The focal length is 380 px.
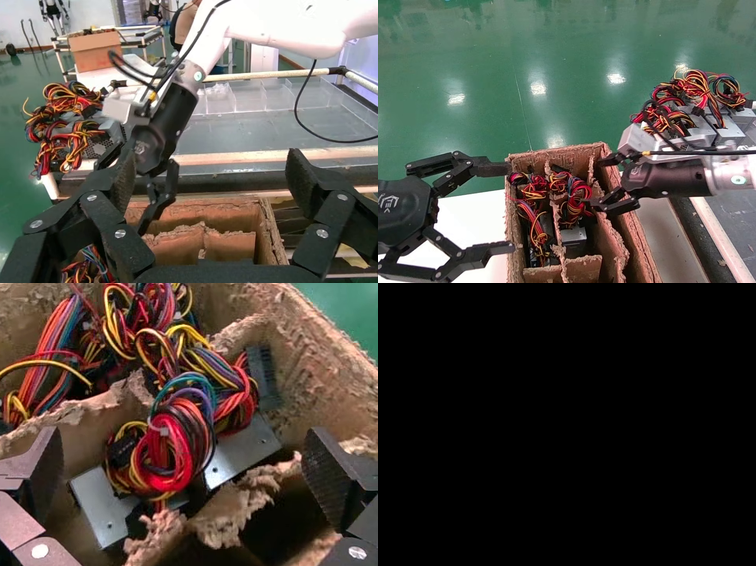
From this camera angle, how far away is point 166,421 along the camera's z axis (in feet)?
0.74

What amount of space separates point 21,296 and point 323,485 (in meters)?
0.24

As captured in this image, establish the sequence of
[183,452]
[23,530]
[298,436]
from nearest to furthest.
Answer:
[23,530] < [183,452] < [298,436]

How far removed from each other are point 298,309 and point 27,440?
0.687 ft

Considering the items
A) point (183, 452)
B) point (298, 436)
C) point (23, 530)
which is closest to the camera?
point (23, 530)

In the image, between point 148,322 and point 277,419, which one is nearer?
point 148,322

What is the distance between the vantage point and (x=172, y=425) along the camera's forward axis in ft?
0.73

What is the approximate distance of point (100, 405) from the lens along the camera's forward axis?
9.72 inches

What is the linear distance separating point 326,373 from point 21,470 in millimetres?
228

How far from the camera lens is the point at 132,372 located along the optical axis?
0.27 m

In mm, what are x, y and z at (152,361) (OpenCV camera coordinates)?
(-25, -42, 245)

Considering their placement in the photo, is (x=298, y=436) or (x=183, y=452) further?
(x=298, y=436)

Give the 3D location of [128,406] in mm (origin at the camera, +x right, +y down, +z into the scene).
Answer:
(-43, -13, 262)

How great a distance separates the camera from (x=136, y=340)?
236 mm

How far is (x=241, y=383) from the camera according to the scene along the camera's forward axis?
267 mm

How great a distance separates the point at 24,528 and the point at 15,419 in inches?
8.04

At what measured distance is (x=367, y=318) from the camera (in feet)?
4.83

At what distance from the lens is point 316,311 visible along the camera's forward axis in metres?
0.27

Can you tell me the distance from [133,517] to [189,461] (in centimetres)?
8.2

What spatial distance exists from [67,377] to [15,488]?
18.0cm

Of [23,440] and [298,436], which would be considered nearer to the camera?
[23,440]

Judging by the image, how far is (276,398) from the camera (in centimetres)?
31.9

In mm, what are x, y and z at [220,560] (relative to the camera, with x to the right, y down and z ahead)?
(26, 114, 320)
